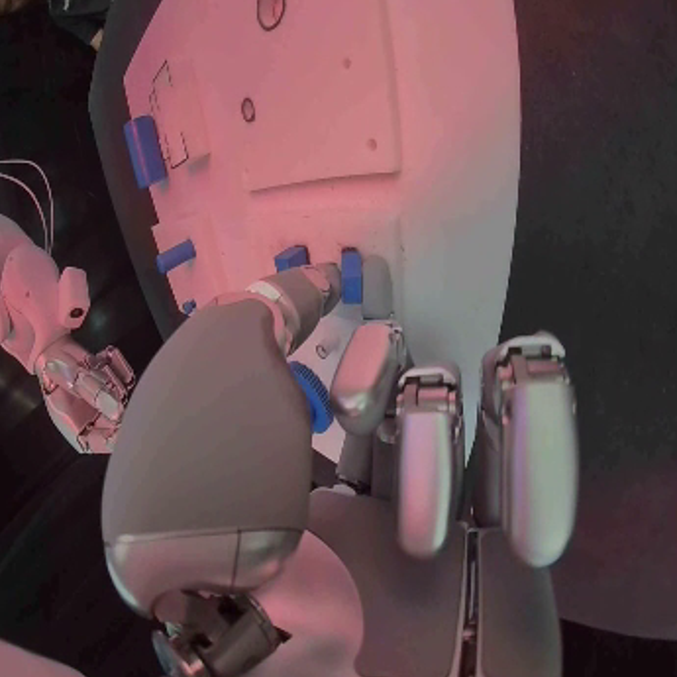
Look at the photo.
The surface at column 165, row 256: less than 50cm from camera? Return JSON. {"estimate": true}
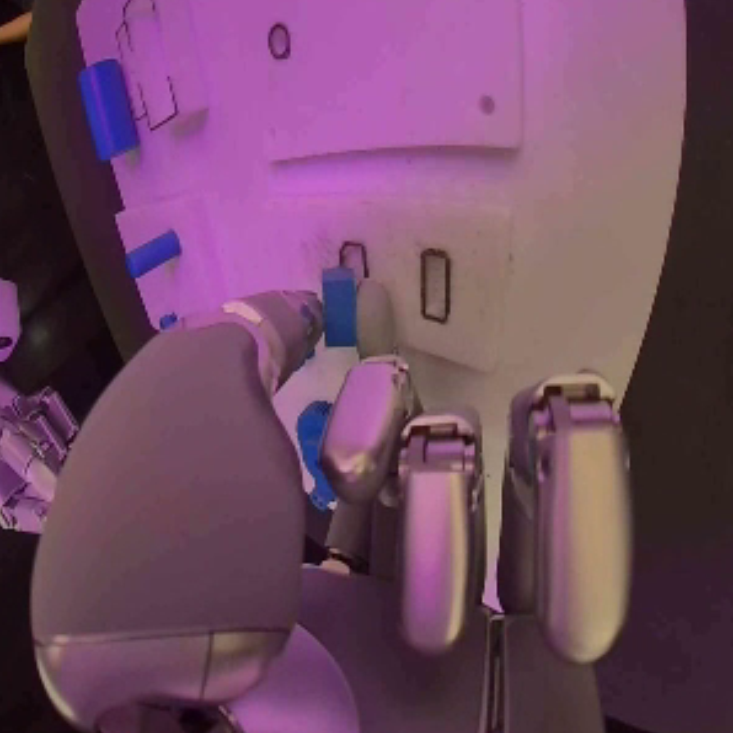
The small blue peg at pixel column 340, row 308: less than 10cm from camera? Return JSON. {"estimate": false}
